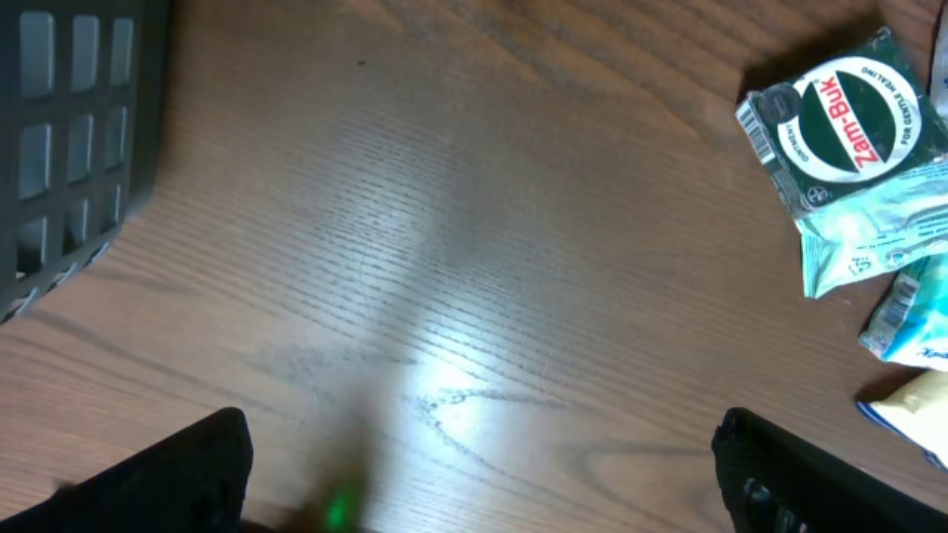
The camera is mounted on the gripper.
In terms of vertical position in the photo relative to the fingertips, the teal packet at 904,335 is further up.
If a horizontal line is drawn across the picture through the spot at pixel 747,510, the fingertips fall above it.
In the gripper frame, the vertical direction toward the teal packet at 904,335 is down.
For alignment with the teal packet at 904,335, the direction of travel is right.
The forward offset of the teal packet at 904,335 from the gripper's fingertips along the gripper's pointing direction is 15.1 cm.
